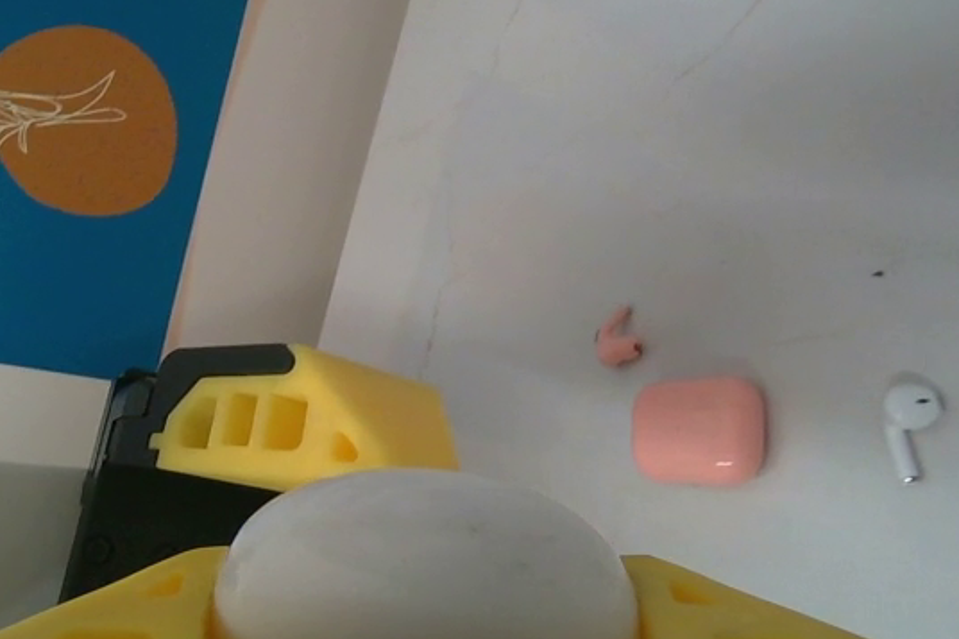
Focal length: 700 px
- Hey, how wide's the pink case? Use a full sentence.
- The physical width of the pink case comes out to 0.05 meters.
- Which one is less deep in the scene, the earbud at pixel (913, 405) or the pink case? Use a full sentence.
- Of the earbud at pixel (913, 405) and the pink case, the camera is closer to the earbud.
